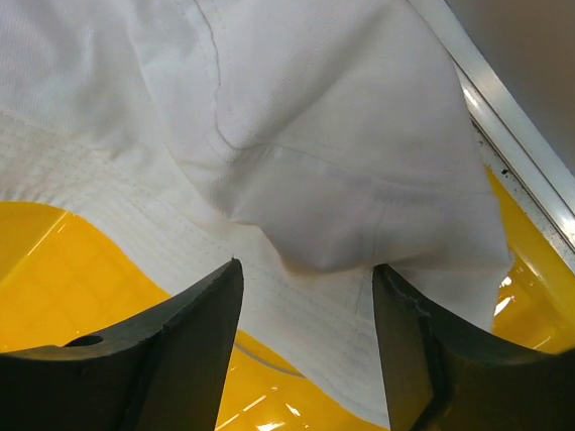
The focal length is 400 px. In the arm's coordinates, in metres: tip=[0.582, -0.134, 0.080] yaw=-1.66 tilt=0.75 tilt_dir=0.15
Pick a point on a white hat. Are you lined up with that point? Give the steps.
White hat: pixel (278, 126)
Going straight down, the gripper lands at: (311, 268)
Offset right in the image ≈ -0.010 m
Offset up in the image ≈ 0.053 m
Image right, in the arm's axes = (cos(yaw), sin(yaw)) = (cos(-1.66), sin(-1.66)) = (-0.089, -0.996)
Image up, in the arm's axes = (-sin(yaw), cos(yaw)) = (0.996, -0.089)
Move = offset right · image right + offset up · image up = -0.010 · (-0.089, -0.996) + 0.053 · (0.996, -0.089) = (0.054, 0.005) m
New position = tip + move = (0.582, -0.134) + (0.054, 0.005) = (0.636, -0.129) m
Length of the move = √(0.054² + 0.005²) = 0.054 m
Lined up (within 0.02 m)? 0.054 ≥ 0.02, so no
